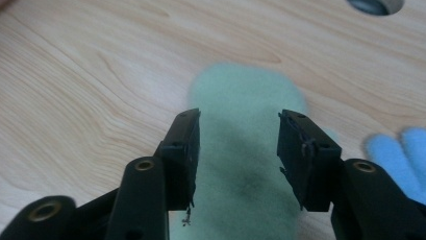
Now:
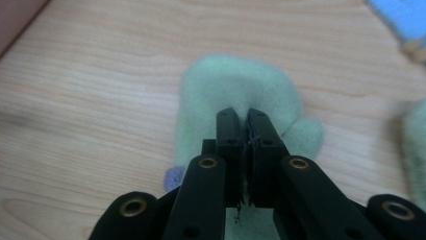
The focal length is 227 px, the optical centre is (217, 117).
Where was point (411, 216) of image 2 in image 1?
on the gripper
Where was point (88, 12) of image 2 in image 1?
out of view
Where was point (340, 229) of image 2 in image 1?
on the gripper
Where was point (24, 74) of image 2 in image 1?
out of view
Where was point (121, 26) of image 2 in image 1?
[12, 122]
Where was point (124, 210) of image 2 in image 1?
on the gripper
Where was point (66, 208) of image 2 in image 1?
out of view
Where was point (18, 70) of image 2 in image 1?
out of view
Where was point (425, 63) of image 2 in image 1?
out of view
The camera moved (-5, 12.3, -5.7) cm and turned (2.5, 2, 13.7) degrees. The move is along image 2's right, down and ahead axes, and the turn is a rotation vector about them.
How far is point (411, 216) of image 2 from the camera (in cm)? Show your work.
Same point in image 1: it moves with the camera, so can't triangulate
Depth ≈ 5.3 cm
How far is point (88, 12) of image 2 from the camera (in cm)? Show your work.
Same point in image 1: out of view, so can't triangulate
Depth ≈ 21.3 cm
